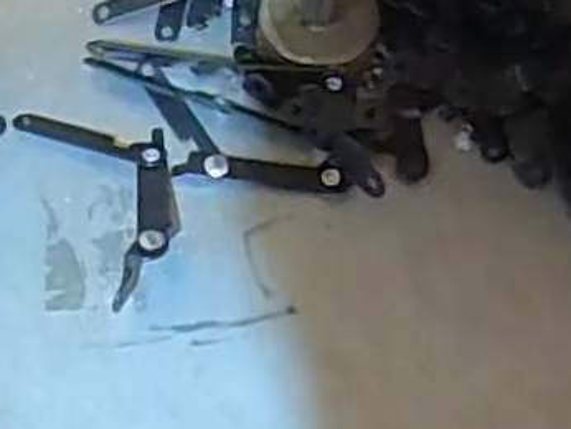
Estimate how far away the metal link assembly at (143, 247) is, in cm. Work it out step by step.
Edge pixels: (19, 115), (123, 306)
Actual size ~ 6.9 cm
Size in the image = sqrt((123 - 19)**2 + (306 - 115)**2) = 217 px
Focal length ~ 1000 px
Depth = focal length * actual size / size in the image = 1000 * 6.9 / 217 = 31.8 cm
